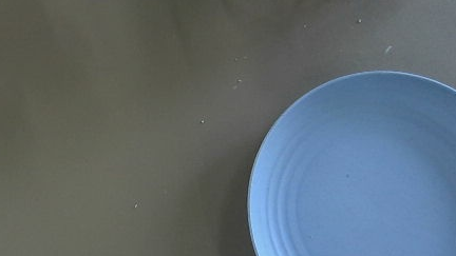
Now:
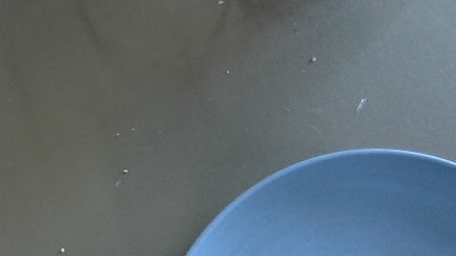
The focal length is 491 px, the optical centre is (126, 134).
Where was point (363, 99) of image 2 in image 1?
[390, 46]
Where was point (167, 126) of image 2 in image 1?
[265, 56]
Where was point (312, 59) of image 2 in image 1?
[359, 21]
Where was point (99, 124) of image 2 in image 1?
[225, 53]
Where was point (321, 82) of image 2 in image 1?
[363, 35]
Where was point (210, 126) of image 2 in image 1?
[292, 58]
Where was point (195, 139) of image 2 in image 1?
[282, 65]
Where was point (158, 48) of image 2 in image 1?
[262, 10]
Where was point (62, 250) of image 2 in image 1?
[202, 121]
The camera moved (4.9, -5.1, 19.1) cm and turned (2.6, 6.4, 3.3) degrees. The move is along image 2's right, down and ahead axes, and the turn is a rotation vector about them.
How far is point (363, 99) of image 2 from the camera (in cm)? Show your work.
In image 1: (390, 46)
Lens distortion: small
Without the rotation = (390, 46) rotated by (-2.6, -6.4, -3.3) degrees = (317, 60)
Parallax in x = 317 - 363 = -46 px
Pixels from centre = 317 - 126 = 191 px
Depth = (focal length × move right - pixels from centre × move ahead) / parallax = (491 × 4.9 - 191 × 19.1) / (-46) = (2405.9 - 3648.1) / (-46) = -1242.2 / (-46) = 27.0 cm
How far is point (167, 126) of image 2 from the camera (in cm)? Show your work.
In image 1: (265, 56)
Lens distortion: small
Without the rotation = (265, 56) rotated by (-2.6, -6.4, -3.3) degrees = (203, 74)
Parallax in y = 74 - 126 = -52 px
Pixels from centre = 74 - 134 = -60 px
Depth = (focal length × move down - pixels from centre × move ahead) / parallax = (491 × (-5.1) - (-60) × 19.1) / (-52) = (-2504.1 - (-1146)) / (-52) = -1358.1 / (-52) = 26.1 cm
